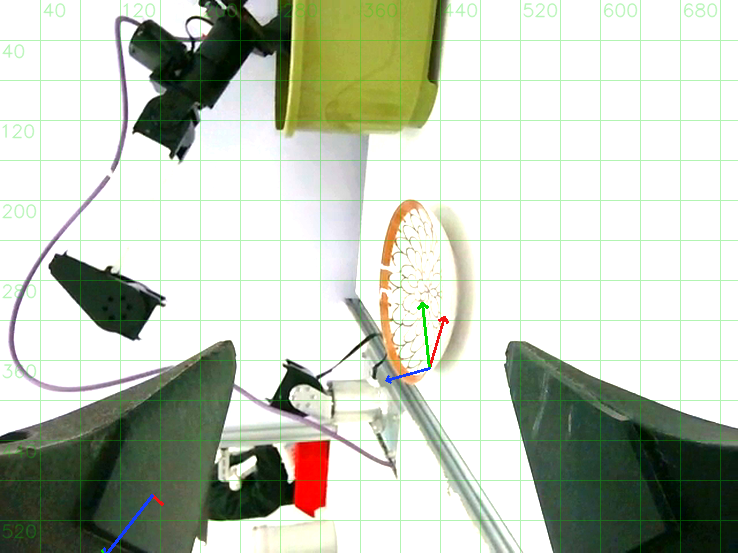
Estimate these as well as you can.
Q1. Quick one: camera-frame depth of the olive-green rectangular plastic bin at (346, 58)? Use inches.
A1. 18.0 in

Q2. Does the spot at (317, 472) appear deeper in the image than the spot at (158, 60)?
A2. yep

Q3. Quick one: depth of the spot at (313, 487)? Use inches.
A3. 44.1 in

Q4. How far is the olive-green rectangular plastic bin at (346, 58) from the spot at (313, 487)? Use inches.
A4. 39.5 in

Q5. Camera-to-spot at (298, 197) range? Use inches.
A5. 33.0 in

